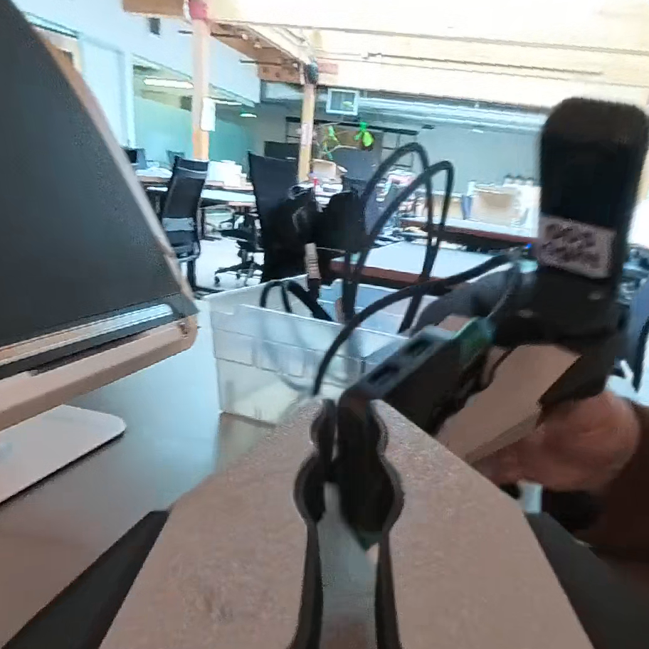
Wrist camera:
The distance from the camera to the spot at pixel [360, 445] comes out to 5.6 in.
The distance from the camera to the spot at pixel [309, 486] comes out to 3.9 in.
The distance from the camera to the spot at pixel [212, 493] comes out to 3.8 in.
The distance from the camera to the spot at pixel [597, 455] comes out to 12.1 in.
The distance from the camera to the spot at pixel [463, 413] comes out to 8.7 in.
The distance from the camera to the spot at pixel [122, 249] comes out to 16.4 in.
